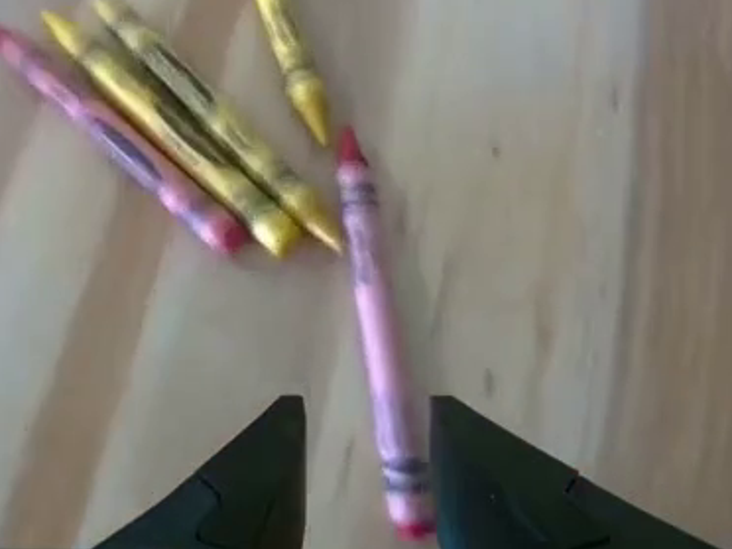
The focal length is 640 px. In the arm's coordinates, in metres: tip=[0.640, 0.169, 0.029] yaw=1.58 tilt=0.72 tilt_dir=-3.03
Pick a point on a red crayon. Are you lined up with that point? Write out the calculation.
Red crayon: pixel (138, 156)
Spot straight below the gripper: (374, 452)
Gap right in the picture ≈ -0.055 m
Gap up in the picture ≈ 0.071 m
Picture right, in the arm's axes = (cos(yaw), sin(yaw)) = (cos(1.58), sin(1.58)) = (-0.009, 1.000)
Picture up, in the arm's axes = (-sin(yaw), cos(yaw)) = (-1.000, -0.009)
Move = gap right × picture right + gap up × picture up = -0.055 × (-0.009, 1.000) + 0.071 × (-1.000, -0.009) = (-0.071, -0.056) m
Target = tip + move = (0.640, 0.169) + (-0.071, -0.056) = (0.569, 0.113) m
Distance to move = √((-0.071)² + (-0.056)²) = 0.090 m
Lined up (within 0.02 m)? 0.090 ≥ 0.02, so no
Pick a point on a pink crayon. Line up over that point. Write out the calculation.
Pink crayon: pixel (400, 447)
Spot straight below the gripper: (374, 452)
Gap right in the picture ≈ 0.005 m
Gap up in the picture ≈ 0.000 m
Picture right, in the arm's axes = (cos(yaw), sin(yaw)) = (cos(1.58), sin(1.58)) = (-0.009, 1.000)
Picture up, in the arm's axes = (-sin(yaw), cos(yaw)) = (-1.000, -0.009)
Move = gap right × picture right + gap up × picture up = 0.005 × (-0.009, 1.000) + 0.000 × (-1.000, -0.009) = (0.000, 0.005) m
Target = tip + move = (0.640, 0.169) + (0.000, 0.005) = (0.640, 0.174) m
Distance to move = √(0.000² + 0.005²) = 0.005 m
Lined up before moving (within 0.02 m)? 0.005 < 0.02, so yes
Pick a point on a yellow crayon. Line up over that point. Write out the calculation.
Yellow crayon: pixel (213, 113)
Spot straight below the gripper: (374, 452)
Gap right in the picture ≈ -0.036 m
Gap up in the picture ≈ 0.081 m
Picture right, in the arm's axes = (cos(yaw), sin(yaw)) = (cos(1.58), sin(1.58)) = (-0.009, 1.000)
Picture up, in the arm's axes = (-sin(yaw), cos(yaw)) = (-1.000, -0.009)
Move = gap right × picture right + gap up × picture up = -0.036 × (-0.009, 1.000) + 0.081 × (-1.000, -0.009) = (-0.081, -0.037) m
Target = tip + move = (0.640, 0.169) + (-0.081, -0.037) = (0.559, 0.132) m
Distance to move = √((-0.081)² + (-0.037)²) = 0.089 m
Lined up before moving (within 0.02 m)? 0.089 ≥ 0.02, so no
